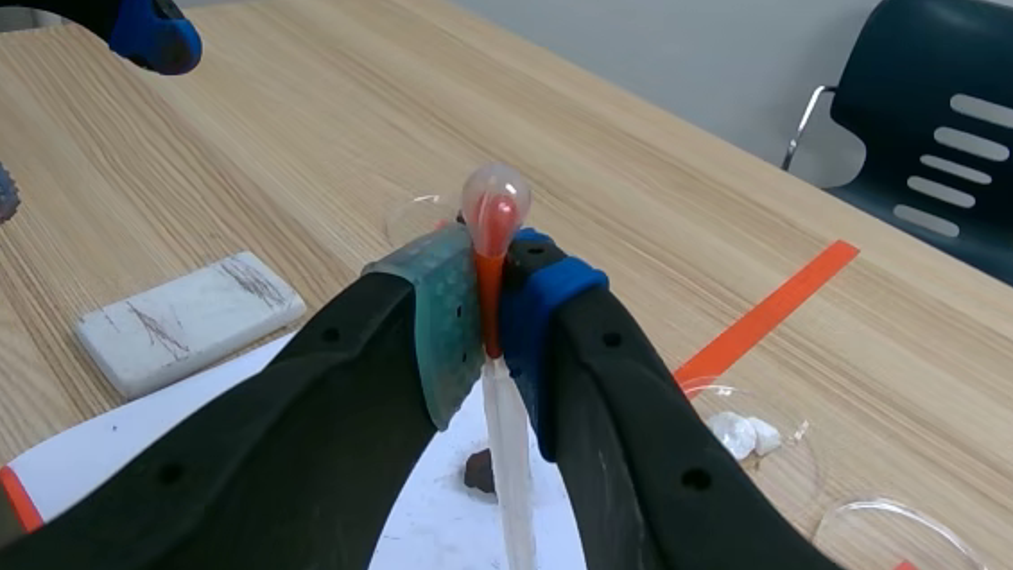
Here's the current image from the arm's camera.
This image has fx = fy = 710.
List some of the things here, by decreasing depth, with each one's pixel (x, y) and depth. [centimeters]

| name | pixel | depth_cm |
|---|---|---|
| clear petri dish | [406, 221] | 50.2 |
| white chunk | [768, 440] | 38.0 |
| white chunk | [734, 431] | 37.6 |
| clear petri dish | [791, 477] | 37.3 |
| white chunk | [147, 341] | 36.3 |
| dark stone | [479, 466] | 33.4 |

